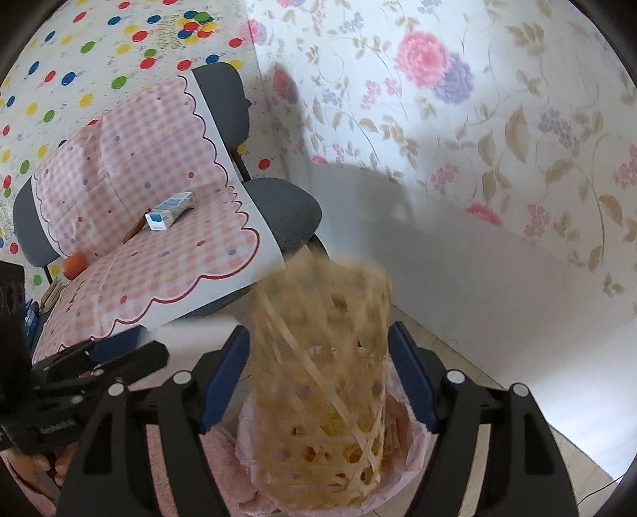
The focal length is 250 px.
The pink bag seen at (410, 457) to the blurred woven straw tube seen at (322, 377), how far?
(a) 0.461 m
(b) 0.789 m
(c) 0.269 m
c
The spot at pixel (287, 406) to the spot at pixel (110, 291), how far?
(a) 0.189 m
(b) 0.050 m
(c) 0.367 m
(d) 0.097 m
c
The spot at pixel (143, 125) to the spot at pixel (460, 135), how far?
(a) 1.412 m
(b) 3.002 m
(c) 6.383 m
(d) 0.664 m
d
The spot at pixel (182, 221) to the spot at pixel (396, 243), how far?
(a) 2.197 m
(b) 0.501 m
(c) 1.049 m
b
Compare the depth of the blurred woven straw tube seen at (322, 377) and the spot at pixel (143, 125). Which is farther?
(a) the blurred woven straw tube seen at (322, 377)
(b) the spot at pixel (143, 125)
b
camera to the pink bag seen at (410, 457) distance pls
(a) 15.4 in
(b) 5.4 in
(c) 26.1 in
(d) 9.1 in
d
